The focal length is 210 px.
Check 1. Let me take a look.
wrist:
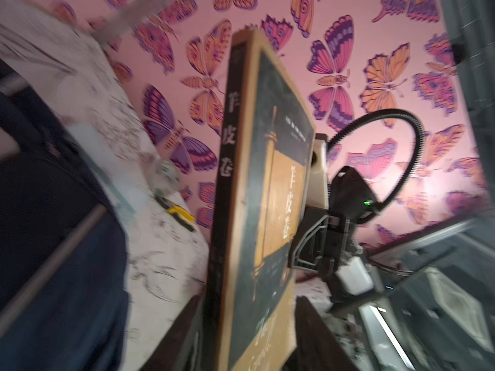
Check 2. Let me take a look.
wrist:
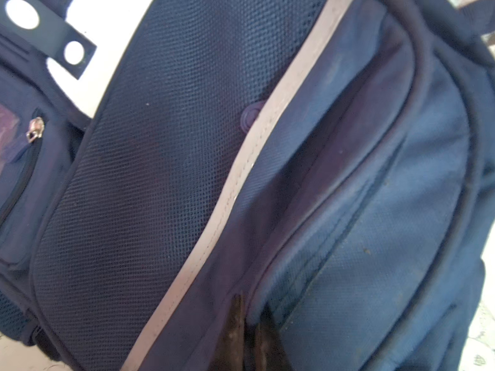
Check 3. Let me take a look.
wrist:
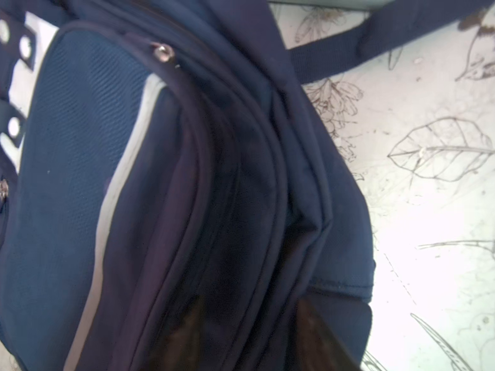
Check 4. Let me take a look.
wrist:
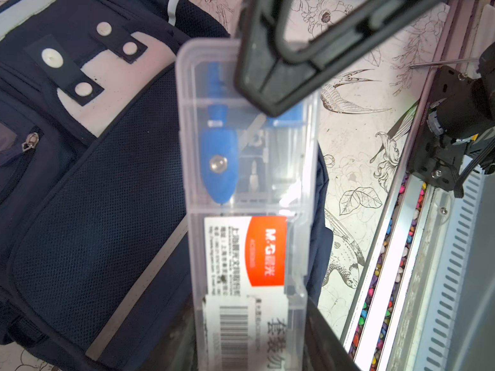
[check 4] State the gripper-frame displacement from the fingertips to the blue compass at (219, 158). 0.3 in to the left; 2.6 in up; 0.1 in forward
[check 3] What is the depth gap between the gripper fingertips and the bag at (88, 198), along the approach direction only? approx. 1.8 in
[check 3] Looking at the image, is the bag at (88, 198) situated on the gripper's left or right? left
